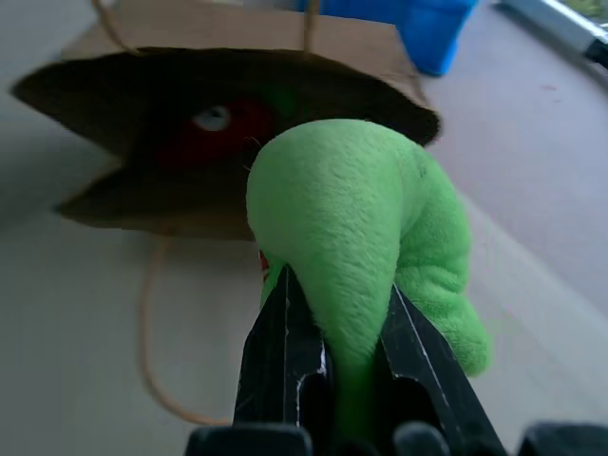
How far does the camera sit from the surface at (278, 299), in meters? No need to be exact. roughly 0.07 m
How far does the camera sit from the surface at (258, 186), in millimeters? roughly 85 mm
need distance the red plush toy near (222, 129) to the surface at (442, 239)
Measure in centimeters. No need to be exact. roughly 21 cm
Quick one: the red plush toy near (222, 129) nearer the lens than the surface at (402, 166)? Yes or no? no
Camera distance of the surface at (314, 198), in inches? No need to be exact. roughly 3 in
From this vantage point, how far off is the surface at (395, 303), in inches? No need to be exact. roughly 3 in
